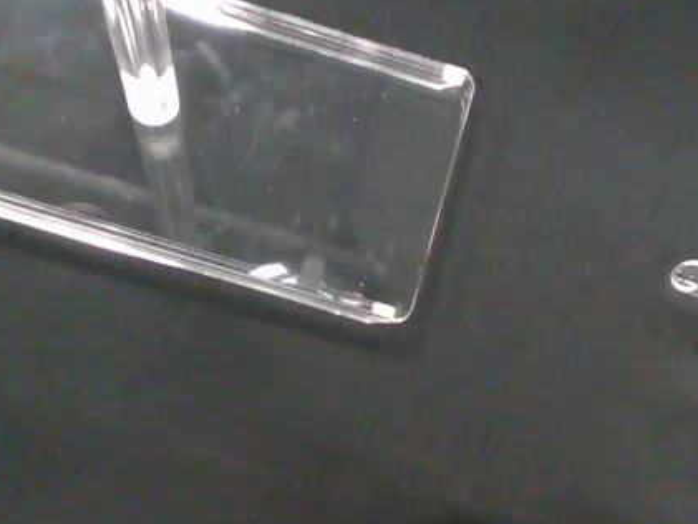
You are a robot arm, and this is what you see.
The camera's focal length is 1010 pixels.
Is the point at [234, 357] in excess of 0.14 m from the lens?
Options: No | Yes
Yes
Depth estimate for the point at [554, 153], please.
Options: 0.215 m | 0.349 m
0.349 m
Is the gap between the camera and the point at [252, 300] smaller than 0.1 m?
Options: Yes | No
No
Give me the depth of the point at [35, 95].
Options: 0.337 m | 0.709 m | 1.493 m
0.337 m
